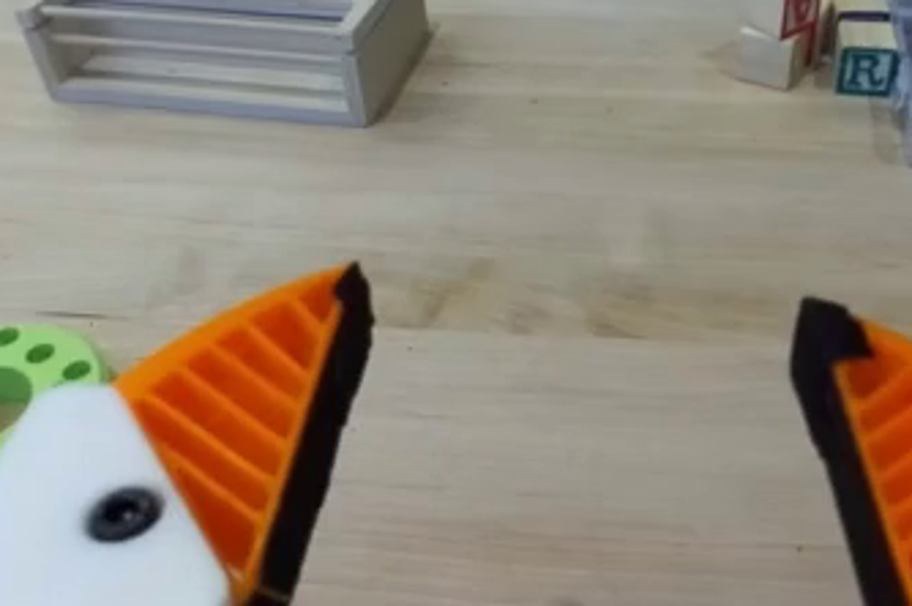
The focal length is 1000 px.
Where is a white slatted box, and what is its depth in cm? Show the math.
Position in the image: (252, 25)
Endpoints: (20, 13), (426, 38)
Size in the image = √((426 - 20)² + (38 - 13)²) = 407 px
Actual size ≈ 20.9 cm
Depth = focal length × actual size / size in the image = 1000 × 20.9 / 407 = 51.4 cm
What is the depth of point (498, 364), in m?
0.389
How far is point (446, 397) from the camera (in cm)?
37.7
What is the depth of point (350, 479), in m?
0.348
